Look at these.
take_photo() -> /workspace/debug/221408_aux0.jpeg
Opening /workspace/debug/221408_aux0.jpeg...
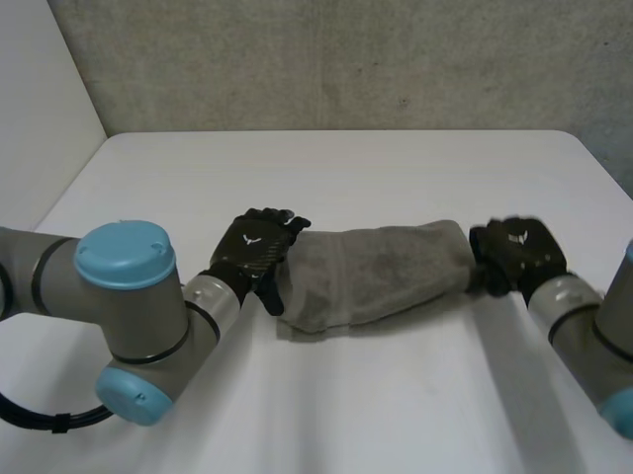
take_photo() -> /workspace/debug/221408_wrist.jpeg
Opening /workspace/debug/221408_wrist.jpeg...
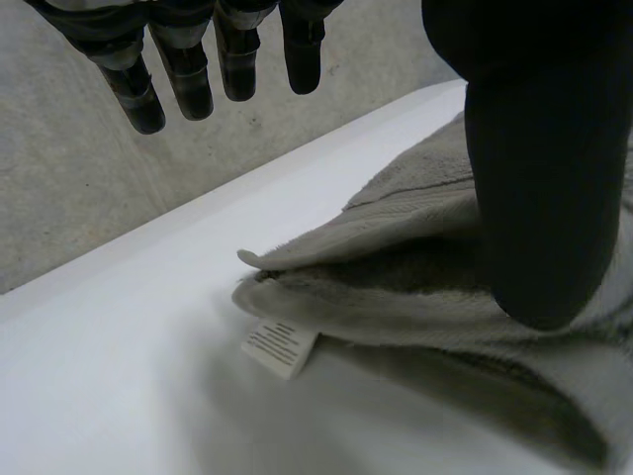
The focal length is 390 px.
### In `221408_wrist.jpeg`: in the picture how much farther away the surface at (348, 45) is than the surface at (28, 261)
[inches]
Relative to the surface at (28, 261), the surface at (348, 45) is further back by 9.8 inches.

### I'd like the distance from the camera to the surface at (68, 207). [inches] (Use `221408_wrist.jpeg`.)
The z-distance from the camera to the surface at (68, 207) is 21.6 inches.

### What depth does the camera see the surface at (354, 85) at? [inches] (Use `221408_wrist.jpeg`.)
From the lens, the surface at (354, 85) is about 31.7 inches away.

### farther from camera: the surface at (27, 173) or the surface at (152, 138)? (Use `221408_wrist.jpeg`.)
Between the surface at (27, 173) and the surface at (152, 138), the greater distance from the camera belongs to the surface at (152, 138).

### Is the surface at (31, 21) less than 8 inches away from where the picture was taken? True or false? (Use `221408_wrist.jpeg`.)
false

